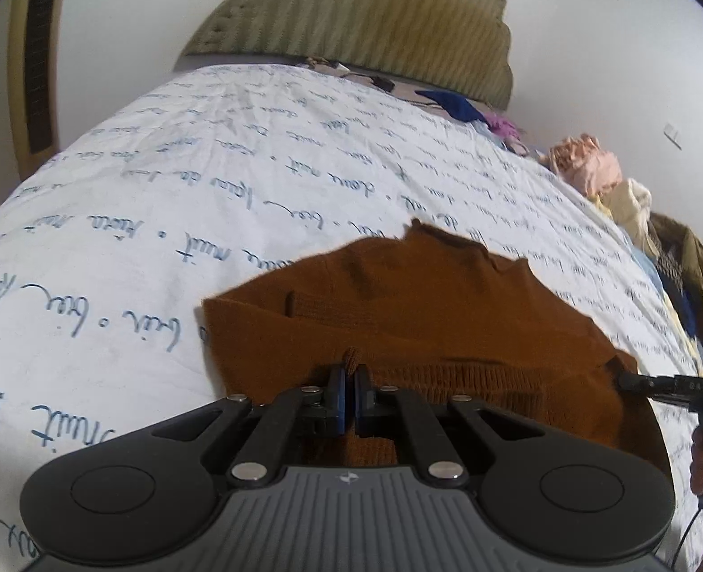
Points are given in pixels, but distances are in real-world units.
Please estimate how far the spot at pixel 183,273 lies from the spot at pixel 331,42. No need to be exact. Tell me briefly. That's roughly 1159 mm.
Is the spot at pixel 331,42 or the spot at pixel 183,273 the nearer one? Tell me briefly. The spot at pixel 183,273 is closer to the camera.
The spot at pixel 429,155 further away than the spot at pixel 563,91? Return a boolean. false
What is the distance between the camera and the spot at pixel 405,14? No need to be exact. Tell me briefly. The depth is 1005 mm.
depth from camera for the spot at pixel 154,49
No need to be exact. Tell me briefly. 660 mm or so.
